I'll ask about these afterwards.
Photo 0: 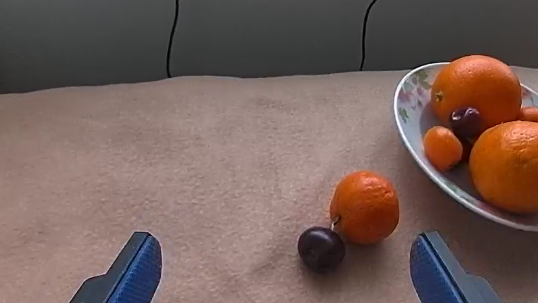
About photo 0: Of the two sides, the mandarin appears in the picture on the right.
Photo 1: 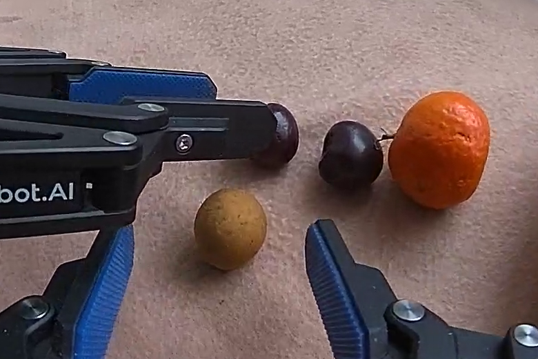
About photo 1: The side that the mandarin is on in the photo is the right.
